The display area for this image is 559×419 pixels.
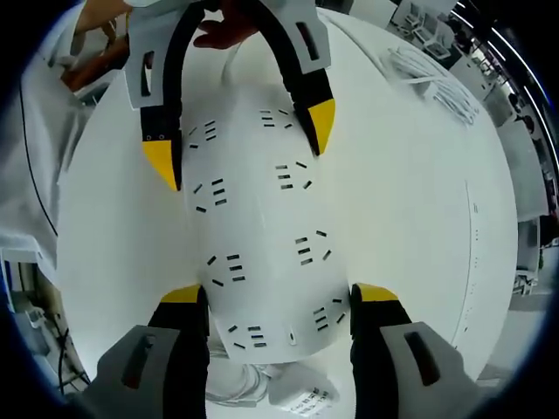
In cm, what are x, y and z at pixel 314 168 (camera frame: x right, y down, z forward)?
(2.4, -2.6, 12.0)

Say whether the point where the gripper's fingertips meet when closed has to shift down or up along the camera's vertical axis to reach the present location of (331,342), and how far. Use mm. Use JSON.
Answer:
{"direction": "down", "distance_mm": 32}

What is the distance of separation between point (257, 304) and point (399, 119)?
23.6 centimetres

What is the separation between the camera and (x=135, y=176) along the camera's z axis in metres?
0.129

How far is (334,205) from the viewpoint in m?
0.139

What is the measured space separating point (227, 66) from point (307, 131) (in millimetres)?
139

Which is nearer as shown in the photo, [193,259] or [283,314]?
[283,314]

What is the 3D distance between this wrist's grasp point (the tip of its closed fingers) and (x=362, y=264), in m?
0.057

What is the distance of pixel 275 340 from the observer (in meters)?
0.089

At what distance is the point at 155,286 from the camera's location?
11.4 cm

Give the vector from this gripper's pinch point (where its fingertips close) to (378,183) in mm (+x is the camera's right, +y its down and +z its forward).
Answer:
(77, -77, 19)

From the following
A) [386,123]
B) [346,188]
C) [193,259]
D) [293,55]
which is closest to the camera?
[293,55]

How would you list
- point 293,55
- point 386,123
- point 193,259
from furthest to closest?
1. point 386,123
2. point 193,259
3. point 293,55

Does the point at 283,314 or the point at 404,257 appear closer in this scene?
the point at 283,314

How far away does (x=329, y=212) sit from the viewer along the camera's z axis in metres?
0.114

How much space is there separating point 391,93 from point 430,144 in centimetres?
8.3

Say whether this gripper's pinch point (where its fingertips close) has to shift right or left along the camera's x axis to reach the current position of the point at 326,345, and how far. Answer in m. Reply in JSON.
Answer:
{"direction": "right", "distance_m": 0.019}

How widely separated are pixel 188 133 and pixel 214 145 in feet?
0.095

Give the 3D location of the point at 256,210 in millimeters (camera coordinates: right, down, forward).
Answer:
(-13, 1, 103)

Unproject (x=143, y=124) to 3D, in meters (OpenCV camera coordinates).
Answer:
(-0.081, -0.050, 0.080)

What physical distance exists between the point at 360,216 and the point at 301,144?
2.88 inches

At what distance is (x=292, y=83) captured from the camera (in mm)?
93

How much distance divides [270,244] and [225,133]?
0.078 meters

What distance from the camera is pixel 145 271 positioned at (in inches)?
4.56

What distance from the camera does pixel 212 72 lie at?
0.157m

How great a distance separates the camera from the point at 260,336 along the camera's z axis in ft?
0.293

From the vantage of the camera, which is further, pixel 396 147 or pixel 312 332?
pixel 396 147
